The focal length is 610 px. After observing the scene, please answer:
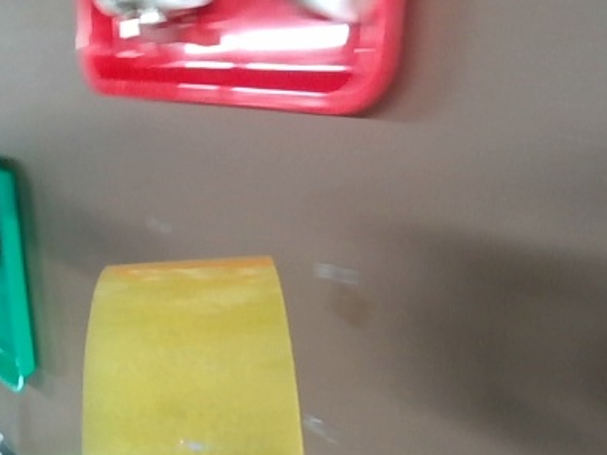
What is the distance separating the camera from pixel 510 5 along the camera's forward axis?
338 mm

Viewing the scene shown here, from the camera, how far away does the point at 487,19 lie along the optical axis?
0.347m

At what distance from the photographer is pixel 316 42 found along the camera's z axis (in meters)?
0.417

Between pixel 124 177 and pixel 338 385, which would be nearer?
pixel 338 385

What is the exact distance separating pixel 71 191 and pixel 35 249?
0.141m

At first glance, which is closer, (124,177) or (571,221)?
(571,221)

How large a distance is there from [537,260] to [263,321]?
0.772 ft

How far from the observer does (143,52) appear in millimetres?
539

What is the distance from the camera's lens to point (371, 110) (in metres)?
0.402

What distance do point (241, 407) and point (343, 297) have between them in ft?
0.987

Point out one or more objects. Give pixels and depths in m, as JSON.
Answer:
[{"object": "tape", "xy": [191, 427], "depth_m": 0.140}]

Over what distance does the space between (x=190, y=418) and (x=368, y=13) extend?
11.52 inches

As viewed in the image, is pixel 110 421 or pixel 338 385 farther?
pixel 338 385

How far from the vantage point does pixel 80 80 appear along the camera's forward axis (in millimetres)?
622

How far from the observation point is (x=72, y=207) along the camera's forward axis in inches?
26.61

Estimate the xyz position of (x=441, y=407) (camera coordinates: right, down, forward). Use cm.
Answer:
(9.1, 11.9, 40.0)

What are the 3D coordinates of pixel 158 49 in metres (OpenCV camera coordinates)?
(-0.125, -0.153, 0.528)

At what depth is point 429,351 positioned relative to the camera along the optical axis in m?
0.400
